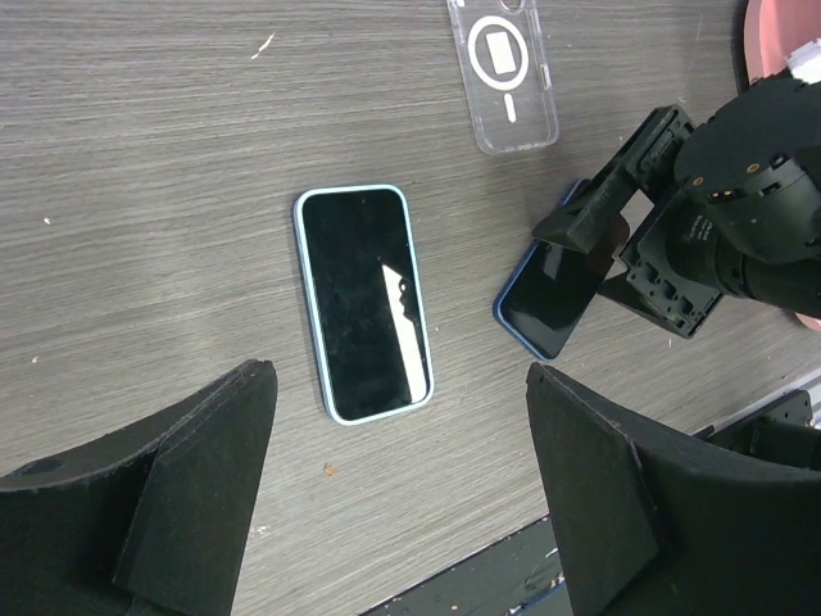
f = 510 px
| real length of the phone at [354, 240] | 15 cm |
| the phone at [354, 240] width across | 8 cm |
